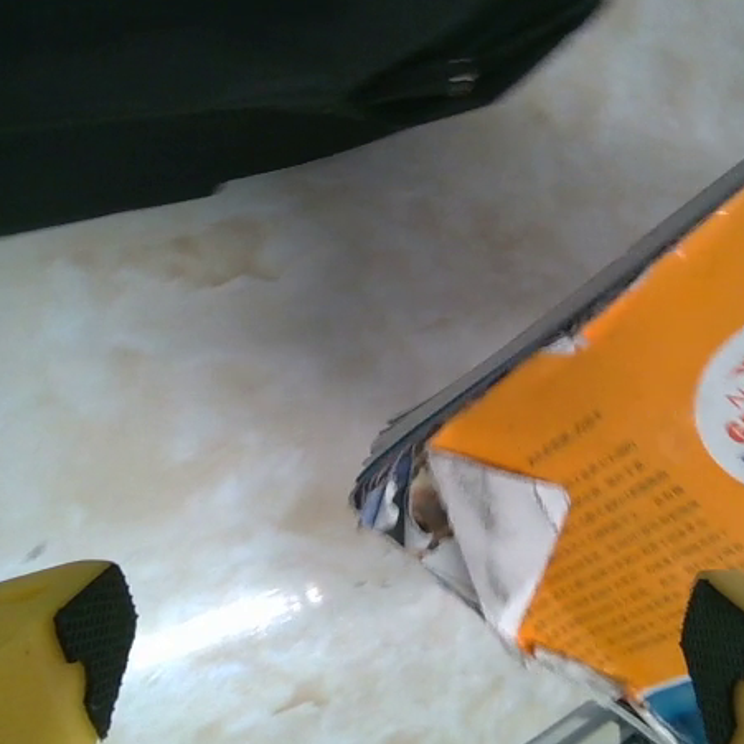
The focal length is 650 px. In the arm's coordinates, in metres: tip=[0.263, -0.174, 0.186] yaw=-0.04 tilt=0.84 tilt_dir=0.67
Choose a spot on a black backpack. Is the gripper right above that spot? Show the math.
Black backpack: pixel (58, 93)
Spot straight below the gripper: (88, 478)
Error right in the image ≈ -0.035 m
Error up in the image ≈ 0.088 m
Image right, in the arm's axes = (cos(yaw), sin(yaw)) = (cos(-0.04), sin(-0.04)) = (0.999, -0.040)
Image up, in the arm's axes = (-sin(yaw), cos(yaw)) = (0.040, 0.999)
Move = error right * image right + error up * image up = -0.035 * (0.999, -0.040) + 0.088 * (0.040, 0.999) = (-0.031, 0.089) m
Goal = tip + move = (0.263, -0.174) + (-0.031, 0.089) = (0.232, -0.085) m
Distance to move = sqrt((-0.031)^2 + 0.089^2) = 0.094 m
Lined up (within 0.02 m)? 0.094 >= 0.02, so no
